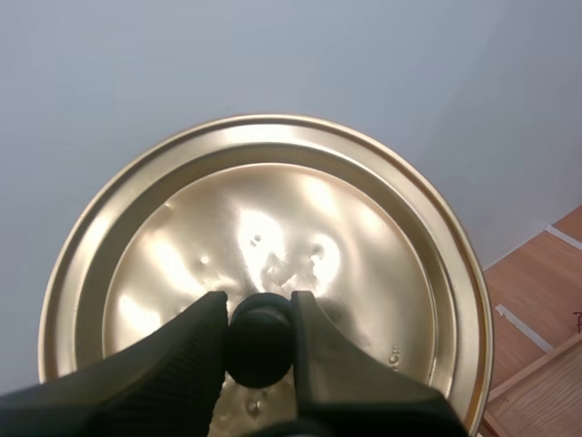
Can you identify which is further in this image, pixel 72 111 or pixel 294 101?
pixel 294 101

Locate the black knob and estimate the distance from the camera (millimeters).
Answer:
[260,344], 112 millimeters

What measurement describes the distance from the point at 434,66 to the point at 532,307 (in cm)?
38.6

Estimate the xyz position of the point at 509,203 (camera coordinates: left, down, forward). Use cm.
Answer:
(-30.9, -2.1, 51.1)

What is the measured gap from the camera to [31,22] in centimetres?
21.4

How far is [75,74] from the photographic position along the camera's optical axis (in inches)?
9.19

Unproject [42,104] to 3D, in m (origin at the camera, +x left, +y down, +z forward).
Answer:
(0.171, -0.076, 0.235)

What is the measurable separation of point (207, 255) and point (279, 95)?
0.611 ft

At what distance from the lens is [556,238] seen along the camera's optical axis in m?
0.57

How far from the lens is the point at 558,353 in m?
0.44

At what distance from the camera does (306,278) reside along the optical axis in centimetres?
15.2

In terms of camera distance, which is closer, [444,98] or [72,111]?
[72,111]

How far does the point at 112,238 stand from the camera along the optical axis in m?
0.15

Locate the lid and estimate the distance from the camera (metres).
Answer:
(365, 236), 0.154 metres

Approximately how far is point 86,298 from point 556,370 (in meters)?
0.53

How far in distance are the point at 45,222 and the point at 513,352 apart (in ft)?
1.84

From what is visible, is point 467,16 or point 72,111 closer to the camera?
point 72,111

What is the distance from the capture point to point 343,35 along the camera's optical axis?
0.955ft

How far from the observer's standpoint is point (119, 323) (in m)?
0.15
